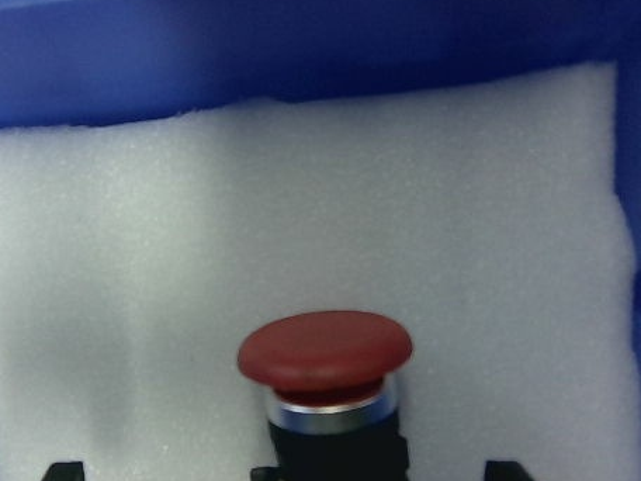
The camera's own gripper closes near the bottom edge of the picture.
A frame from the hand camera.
tool tip to the red button, in tool frame
Measure in inches. Use signs: + is left and down and forward.
-0.2, -1.4, -0.9
